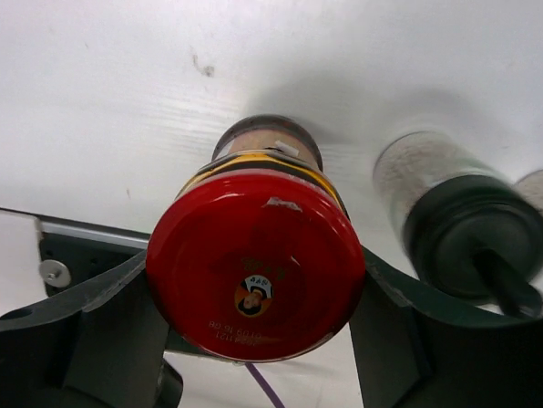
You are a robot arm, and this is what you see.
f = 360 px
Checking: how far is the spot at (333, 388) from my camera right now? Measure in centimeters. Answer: 35.6 cm
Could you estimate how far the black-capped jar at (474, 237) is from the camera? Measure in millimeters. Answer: 154 mm
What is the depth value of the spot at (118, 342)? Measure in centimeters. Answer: 9.1 cm
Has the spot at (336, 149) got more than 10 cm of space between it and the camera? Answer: yes
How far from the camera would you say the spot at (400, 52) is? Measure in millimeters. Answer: 225 mm
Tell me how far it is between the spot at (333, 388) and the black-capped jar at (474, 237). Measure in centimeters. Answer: 26.7 cm
